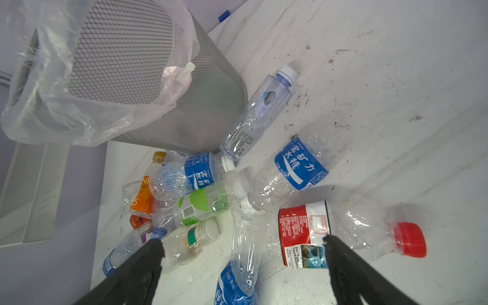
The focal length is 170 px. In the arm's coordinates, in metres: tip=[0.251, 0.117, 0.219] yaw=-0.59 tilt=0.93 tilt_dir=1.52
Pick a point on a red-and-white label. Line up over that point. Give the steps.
Red-and-white label: pixel (304, 227)
Where the gripper would land: (308, 219)
Gap right in the picture: about -0.007 m
Gap up in the picture: about -0.009 m
Picture right, in the arm's axes = (cos(yaw), sin(yaw)) = (cos(-0.59), sin(-0.59)) = (0.831, -0.556)
Picture up, in the arm's axes = (-sin(yaw), cos(yaw)) = (0.556, 0.831)
Move = gap right * picture right + gap up * picture up = -0.007 * (0.831, -0.556) + (-0.009) * (0.556, 0.831) = (-0.011, -0.004) m
Target = tip + move = (0.251, 0.117) + (-0.011, -0.004) = (0.240, 0.113) m
Distance to move = sqrt((-0.011)^2 + (-0.004)^2) = 0.012 m
Lined up to begin with (within 0.02 m)? 0.012 < 0.02, so yes
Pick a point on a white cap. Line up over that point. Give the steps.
White cap: pixel (287, 72)
Where the gripper would land: (308, 219)
Gap right in the picture: about -0.010 m
Gap up in the picture: about 0.217 m
Picture right, in the arm's axes = (cos(yaw), sin(yaw)) = (cos(-0.59), sin(-0.59)) = (0.831, -0.556)
Picture up, in the arm's axes = (-sin(yaw), cos(yaw)) = (0.556, 0.831)
Move = gap right * picture right + gap up * picture up = -0.010 * (0.831, -0.556) + 0.217 * (0.556, 0.831) = (0.112, 0.186) m
Target = tip + move = (0.251, 0.117) + (0.112, 0.186) = (0.363, 0.303) m
Distance to move = sqrt(0.112^2 + 0.186^2) = 0.217 m
Lined up to begin with (within 0.02 m)? 0.217 >= 0.02, so no
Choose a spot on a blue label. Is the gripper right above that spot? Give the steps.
Blue label: pixel (297, 164)
Where the gripper would land: (308, 219)
Gap right in the picture: about -0.003 m
Gap up in the picture: about 0.066 m
Picture right, in the arm's axes = (cos(yaw), sin(yaw)) = (cos(-0.59), sin(-0.59)) = (0.831, -0.556)
Picture up, in the arm's axes = (-sin(yaw), cos(yaw)) = (0.556, 0.831)
Move = gap right * picture right + gap up * picture up = -0.003 * (0.831, -0.556) + 0.066 * (0.556, 0.831) = (0.034, 0.057) m
Target = tip + move = (0.251, 0.117) + (0.034, 0.057) = (0.285, 0.174) m
Distance to move = sqrt(0.034^2 + 0.057^2) = 0.066 m
Lined up (within 0.02 m)? 0.066 >= 0.02, so no
